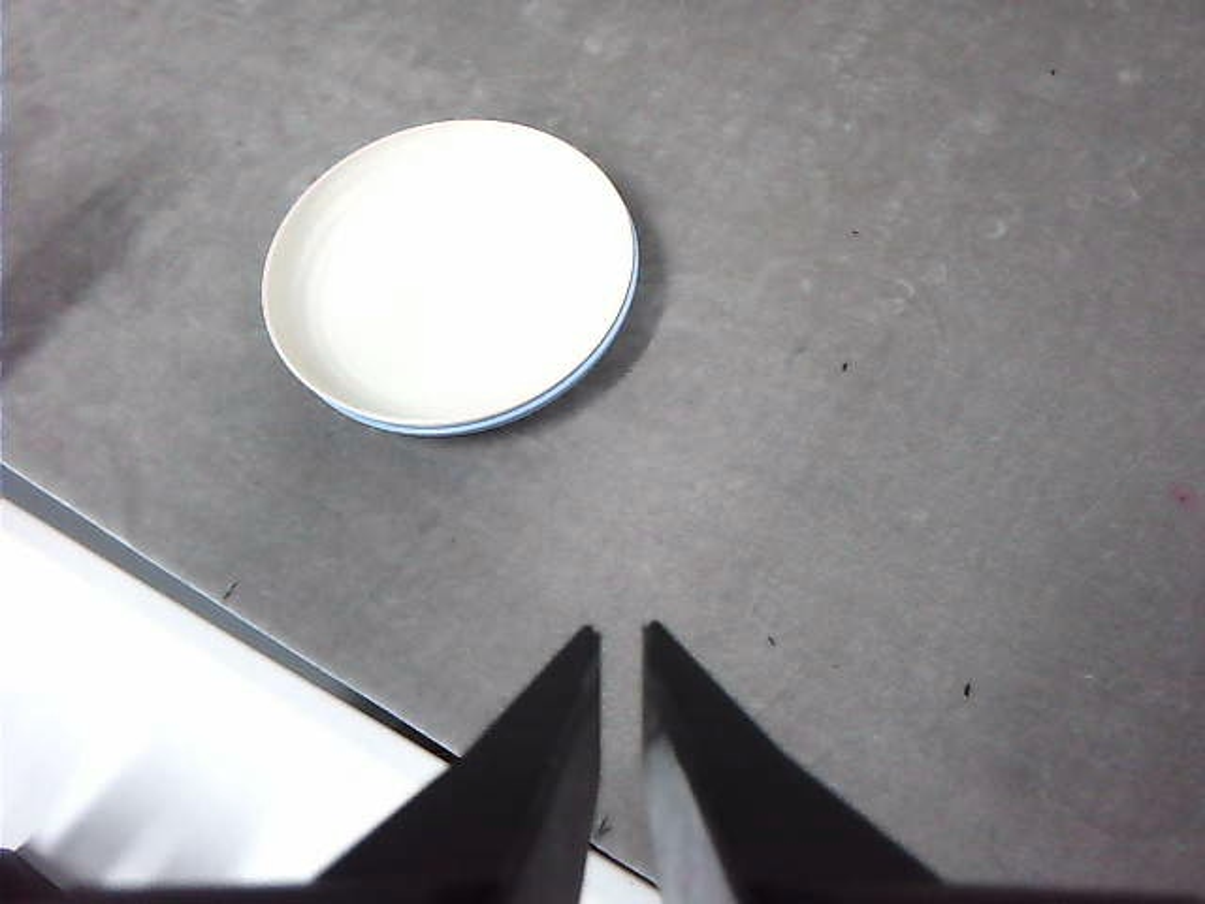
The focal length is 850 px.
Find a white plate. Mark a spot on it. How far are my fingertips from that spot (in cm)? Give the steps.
Where the fingertips would meet: at (624, 653), depth ~ 12.3 cm
White plate: at (449, 277), depth ~ 48.6 cm
Forward = object depth - fingertip depth = 48.6 - 12.3 = 36.3 cm
Right of the fingertips ~ -9.7 cm
Down from the fingertips ~ -12.8 cm
Total distance = sqrt(forward**2 + right**2 + down**2) = sqrt(36.3**2 + (-9.7)**2 + (-12.8)**2) = 39.7 cm
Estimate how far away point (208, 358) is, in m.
0.50
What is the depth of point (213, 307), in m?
0.52
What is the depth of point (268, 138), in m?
0.58
